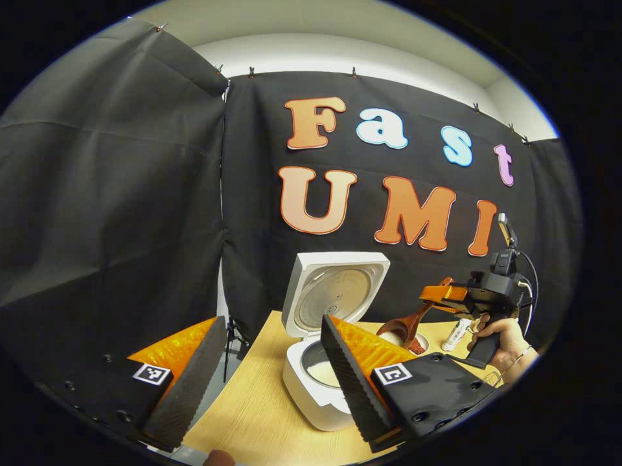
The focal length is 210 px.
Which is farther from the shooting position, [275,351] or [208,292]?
[208,292]

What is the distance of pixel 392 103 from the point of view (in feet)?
2.202

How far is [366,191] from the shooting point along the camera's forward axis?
0.736 m

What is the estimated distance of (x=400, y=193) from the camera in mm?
721

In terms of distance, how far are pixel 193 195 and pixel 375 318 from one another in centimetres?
92.6

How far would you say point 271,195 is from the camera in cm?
80.5

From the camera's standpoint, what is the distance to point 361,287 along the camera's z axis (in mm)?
379

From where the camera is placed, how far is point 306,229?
0.782 meters

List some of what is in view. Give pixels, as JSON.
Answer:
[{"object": "wooden spoon", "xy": [404, 327]}, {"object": "wooden table", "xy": [252, 414]}, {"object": "white rice cooker", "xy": [311, 404]}]

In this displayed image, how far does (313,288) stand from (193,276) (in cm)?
62.2

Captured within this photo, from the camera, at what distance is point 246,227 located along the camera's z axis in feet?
2.843

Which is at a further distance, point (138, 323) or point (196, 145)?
point (196, 145)

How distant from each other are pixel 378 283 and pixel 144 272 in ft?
2.070

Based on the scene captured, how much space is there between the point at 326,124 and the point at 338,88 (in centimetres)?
23.1

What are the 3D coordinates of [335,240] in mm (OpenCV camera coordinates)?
(92, 32, 777)

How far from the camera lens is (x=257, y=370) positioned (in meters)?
0.460

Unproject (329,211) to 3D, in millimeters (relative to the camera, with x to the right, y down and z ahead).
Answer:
(69, -87, 760)

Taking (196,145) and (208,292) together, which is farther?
(208,292)
